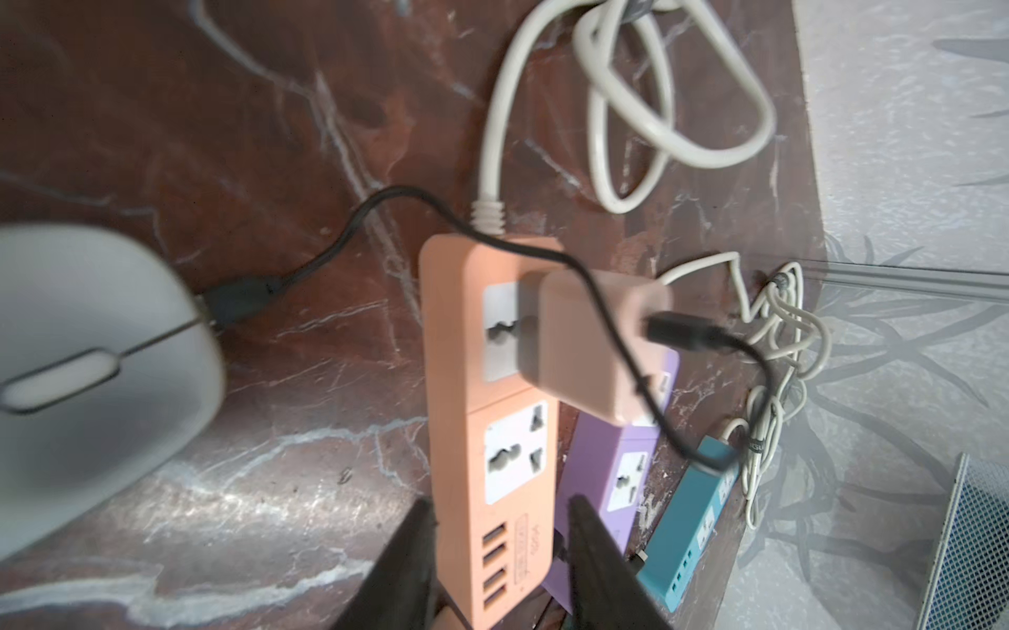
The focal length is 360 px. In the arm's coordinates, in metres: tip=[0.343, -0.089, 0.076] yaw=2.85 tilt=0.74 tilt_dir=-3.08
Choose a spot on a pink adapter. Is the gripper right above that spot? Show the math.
Pink adapter: pixel (596, 344)
Going straight down, the gripper lands at: (397, 418)
Error right in the image ≈ 0.035 m
Error up in the image ≈ 0.038 m
Image right, in the arm's axes = (cos(yaw), sin(yaw)) = (cos(2.85), sin(2.85)) = (-0.958, 0.287)
Image up, in the arm's axes = (-sin(yaw), cos(yaw)) = (-0.287, -0.958)
Move = error right × image right + error up × image up = 0.035 × (-0.958, 0.287) + 0.038 × (-0.287, -0.958) = (-0.044, -0.026) m
New position = tip + move = (0.343, -0.089) + (-0.044, -0.026) = (0.299, -0.115) m
Length of the move = √((-0.044)² + (-0.026)²) = 0.051 m
Lined up (within 0.02 m)? 0.051 ≥ 0.02, so no
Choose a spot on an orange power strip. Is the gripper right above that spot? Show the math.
Orange power strip: pixel (492, 437)
Going straight down, the gripper lands at: (397, 418)
Error right in the image ≈ 0.023 m
Error up in the image ≈ -0.004 m
Image right, in the arm's axes = (cos(yaw), sin(yaw)) = (cos(2.85), sin(2.85)) = (-0.958, 0.287)
Image up, in the arm's axes = (-sin(yaw), cos(yaw)) = (-0.287, -0.958)
Move = error right × image right + error up × image up = 0.023 × (-0.958, 0.287) + (-0.004) × (-0.287, -0.958) = (-0.021, 0.010) m
New position = tip + move = (0.343, -0.089) + (-0.021, 0.010) = (0.322, -0.079) m
Length of the move = √((-0.021)² + 0.010²) = 0.023 m
Lined up (within 0.02 m)? 0.023 ≥ 0.02, so no
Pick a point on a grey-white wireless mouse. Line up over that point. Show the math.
Grey-white wireless mouse: pixel (93, 370)
Going straight down, the gripper lands at: (397, 418)
Error right in the image ≈ -0.071 m
Error up in the image ≈ 0.045 m
Image right, in the arm's axes = (cos(yaw), sin(yaw)) = (cos(2.85), sin(2.85)) = (-0.958, 0.287)
Image up, in the arm's axes = (-sin(yaw), cos(yaw)) = (-0.287, -0.958)
Move = error right × image right + error up × image up = -0.071 × (-0.958, 0.287) + 0.045 × (-0.287, -0.958) = (0.055, -0.063) m
New position = tip + move = (0.343, -0.089) + (0.055, -0.063) = (0.398, -0.152) m
Length of the move = √(0.055² + (-0.063)²) = 0.084 m
Already lined up (within 0.02 m)? 0.084 ≥ 0.02, so no
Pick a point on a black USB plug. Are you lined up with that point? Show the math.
Black USB plug: pixel (682, 330)
Going straight down, the gripper lands at: (397, 418)
Error right in the image ≈ 0.041 m
Error up in the image ≈ 0.045 m
Image right, in the arm's axes = (cos(yaw), sin(yaw)) = (cos(2.85), sin(2.85)) = (-0.958, 0.287)
Image up, in the arm's axes = (-sin(yaw), cos(yaw)) = (-0.287, -0.958)
Move = error right × image right + error up × image up = 0.041 × (-0.958, 0.287) + 0.045 × (-0.287, -0.958) = (-0.052, -0.031) m
New position = tip + move = (0.343, -0.089) + (-0.052, -0.031) = (0.291, -0.120) m
Length of the move = √((-0.052)² + (-0.031)²) = 0.061 m
Lined up (within 0.02 m)? 0.061 ≥ 0.02, so no
